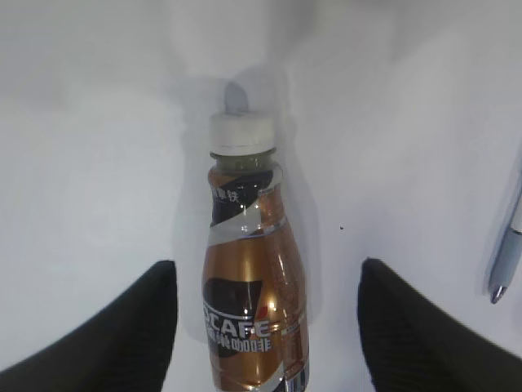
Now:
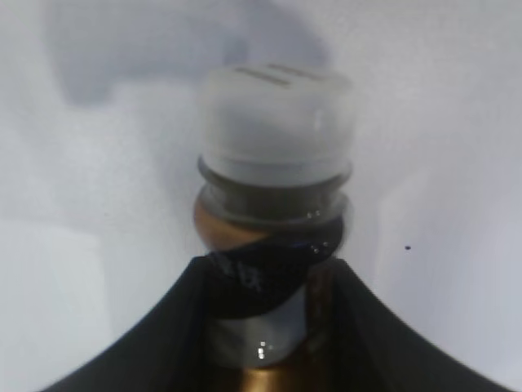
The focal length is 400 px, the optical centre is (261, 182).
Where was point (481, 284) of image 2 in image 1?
[393, 260]
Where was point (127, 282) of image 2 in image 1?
[177, 247]
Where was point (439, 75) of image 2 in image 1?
[337, 127]
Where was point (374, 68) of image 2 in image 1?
[306, 123]
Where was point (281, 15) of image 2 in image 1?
[261, 99]
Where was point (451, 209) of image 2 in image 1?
[361, 203]
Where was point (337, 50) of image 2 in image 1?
[287, 114]
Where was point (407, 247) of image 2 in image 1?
[341, 228]
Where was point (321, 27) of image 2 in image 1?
[279, 104]
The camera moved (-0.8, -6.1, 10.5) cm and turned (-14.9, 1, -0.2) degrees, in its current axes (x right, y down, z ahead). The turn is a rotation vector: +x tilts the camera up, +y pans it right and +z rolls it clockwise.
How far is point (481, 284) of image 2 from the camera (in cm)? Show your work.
In image 1: (393, 260)
Lens distortion: small
With the camera's turn undone = (393, 260) rotated by (14.9, -1, 0.2) degrees = (383, 155)
Parallax in y = 155 − 284 = -129 px
Pixels from centre = 155 − 182 = -27 px
Depth = (focal length × move down − pixels from centre × move ahead) ÷ parallax = (400 × (-6.1) − (-27) × 10.5) ÷ (-129) = (-2440 − (-283.5)) ÷ (-129) = -2156.5 ÷ (-129) = 16.7 cm
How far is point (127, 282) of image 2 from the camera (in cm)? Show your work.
In image 1: (177, 247)
Lens distortion: small
With the camera's turn undone = (177, 247) rotated by (14.9, -1, 0.2) degrees = (170, 142)
Parallax in y = 142 − 282 = -140 px
Pixels from centre = 142 − 182 = -40 px
Depth = (focal length × move down − pixels from centre × move ahead) ÷ parallax = (400 × (-6.1) − (-40) × 10.5) ÷ (-140) = (-2440 − (-420)) ÷ (-140) = -2020 ÷ (-140) = 14.4 cm
